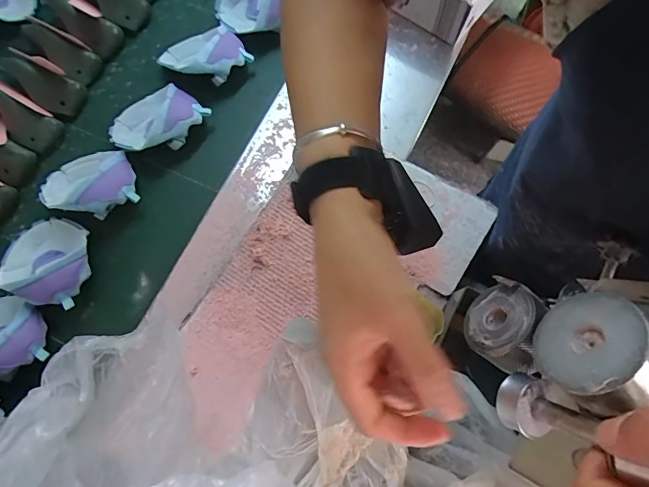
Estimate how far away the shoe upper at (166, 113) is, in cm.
65.1
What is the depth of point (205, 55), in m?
0.65
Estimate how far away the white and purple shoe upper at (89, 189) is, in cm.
61.2
